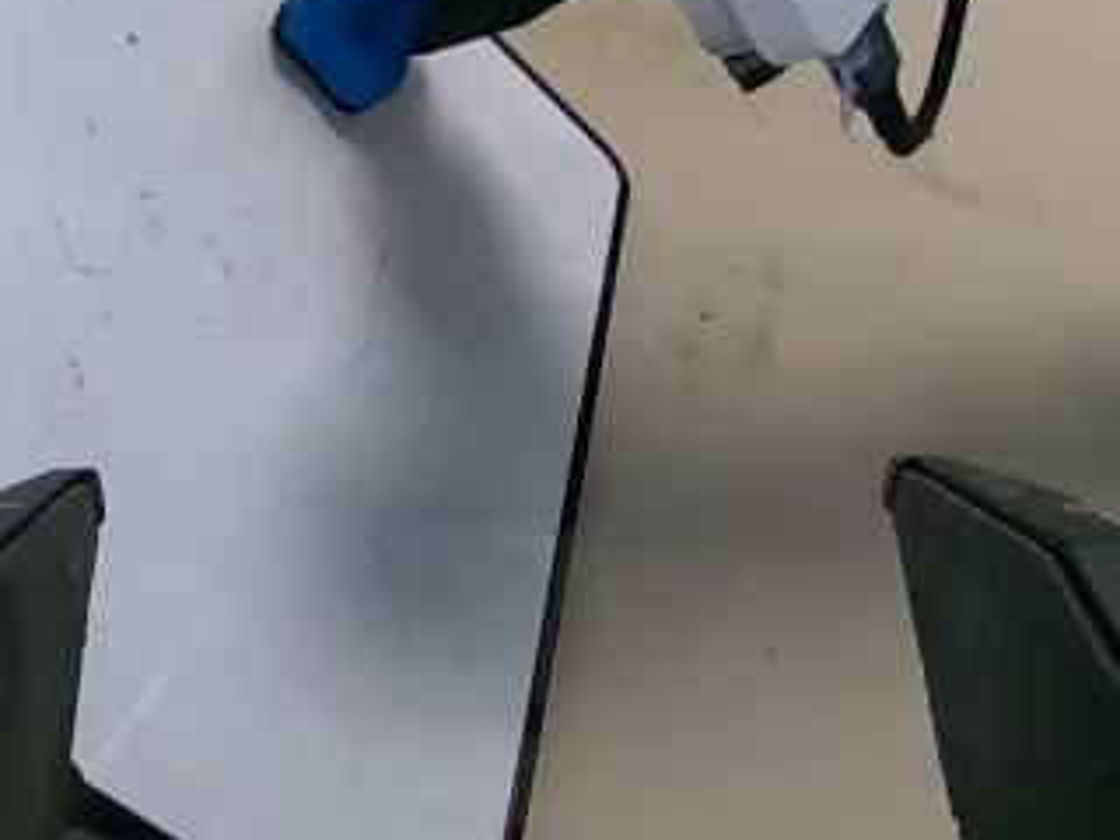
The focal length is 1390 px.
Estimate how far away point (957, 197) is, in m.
0.444
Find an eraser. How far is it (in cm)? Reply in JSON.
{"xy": [348, 40], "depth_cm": 33.6}
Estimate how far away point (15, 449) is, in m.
0.228
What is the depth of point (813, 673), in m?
0.308
